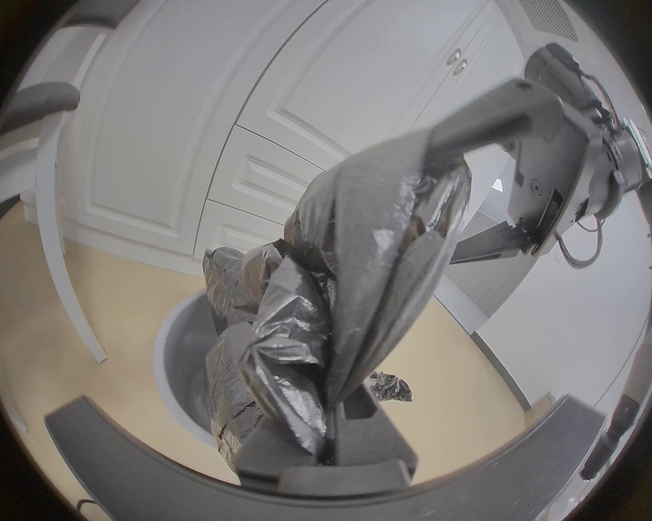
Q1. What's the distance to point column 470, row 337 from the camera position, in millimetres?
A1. 1534 mm

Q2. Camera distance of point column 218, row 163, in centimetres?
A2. 32.6 cm

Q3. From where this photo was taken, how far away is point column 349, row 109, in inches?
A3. 13.4 in

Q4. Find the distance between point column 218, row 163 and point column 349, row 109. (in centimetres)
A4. 33.3 cm

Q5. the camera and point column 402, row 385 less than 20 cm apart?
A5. no

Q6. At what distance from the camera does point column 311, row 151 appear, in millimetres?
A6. 383 mm

